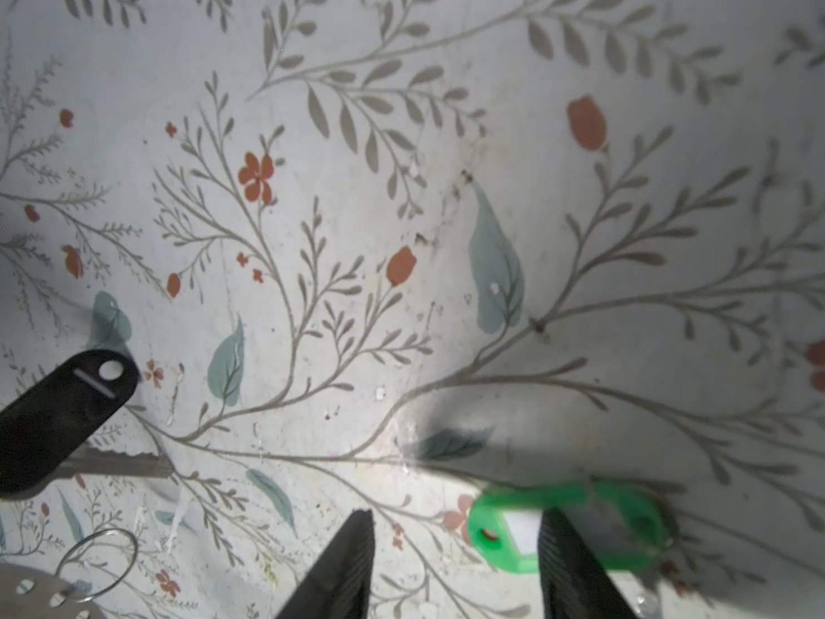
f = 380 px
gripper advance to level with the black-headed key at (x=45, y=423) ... 3.9 cm
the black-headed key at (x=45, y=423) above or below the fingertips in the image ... Above
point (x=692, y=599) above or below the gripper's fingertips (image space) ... Below
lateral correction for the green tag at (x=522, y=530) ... Right
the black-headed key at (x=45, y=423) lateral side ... Left
